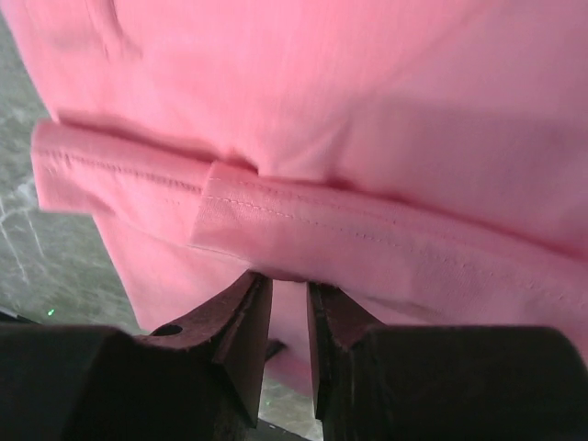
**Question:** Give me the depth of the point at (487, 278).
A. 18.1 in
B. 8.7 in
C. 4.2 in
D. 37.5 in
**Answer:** C

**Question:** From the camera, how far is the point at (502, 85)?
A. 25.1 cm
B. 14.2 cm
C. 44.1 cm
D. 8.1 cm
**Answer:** D

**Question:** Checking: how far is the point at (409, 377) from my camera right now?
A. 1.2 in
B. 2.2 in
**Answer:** A

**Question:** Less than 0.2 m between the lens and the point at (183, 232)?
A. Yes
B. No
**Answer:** A

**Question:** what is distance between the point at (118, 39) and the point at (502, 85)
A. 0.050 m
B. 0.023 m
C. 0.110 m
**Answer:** C

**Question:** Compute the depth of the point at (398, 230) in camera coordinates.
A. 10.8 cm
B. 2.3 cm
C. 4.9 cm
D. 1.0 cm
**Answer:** A

